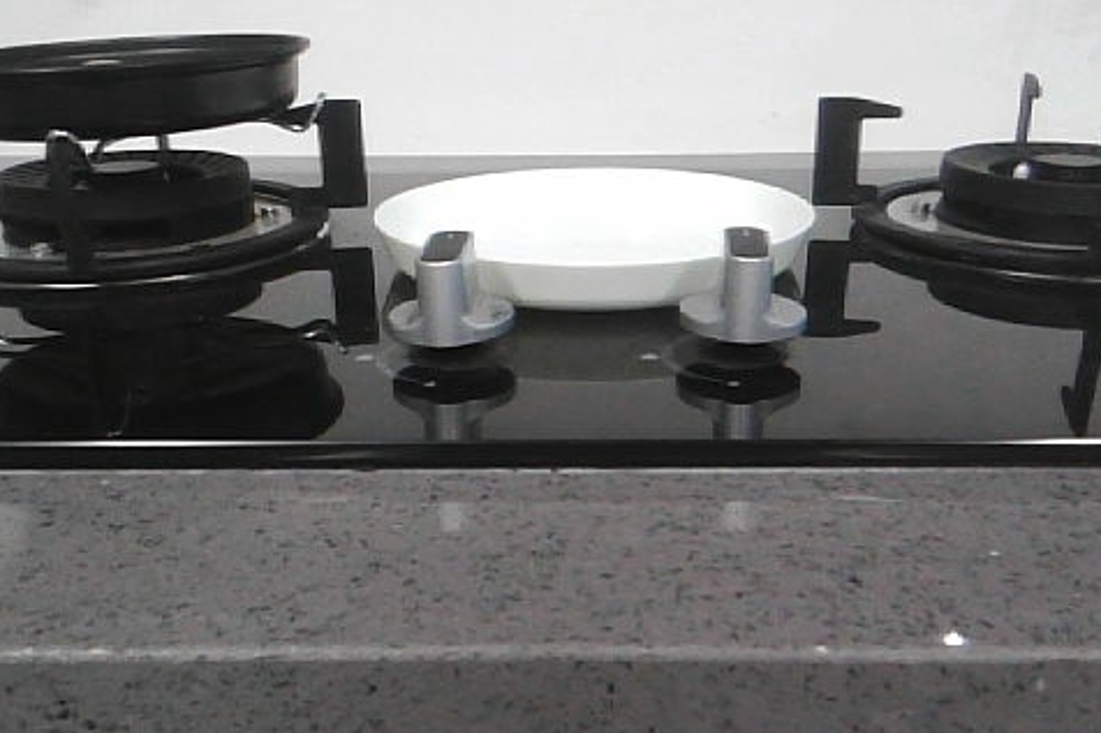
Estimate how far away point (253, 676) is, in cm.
23.6
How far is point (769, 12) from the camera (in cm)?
75.1
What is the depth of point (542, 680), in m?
0.235
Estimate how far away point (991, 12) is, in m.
0.751
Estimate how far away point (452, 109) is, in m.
0.778
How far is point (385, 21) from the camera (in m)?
0.761
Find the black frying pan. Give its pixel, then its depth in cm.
(153, 86), 43.2 cm
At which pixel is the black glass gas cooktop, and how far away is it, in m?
(452, 380), 0.360 m
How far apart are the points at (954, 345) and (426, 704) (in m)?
0.686
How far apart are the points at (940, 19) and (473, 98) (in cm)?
31.5
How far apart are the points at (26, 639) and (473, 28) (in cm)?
61.7
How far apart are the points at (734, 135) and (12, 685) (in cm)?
64.6
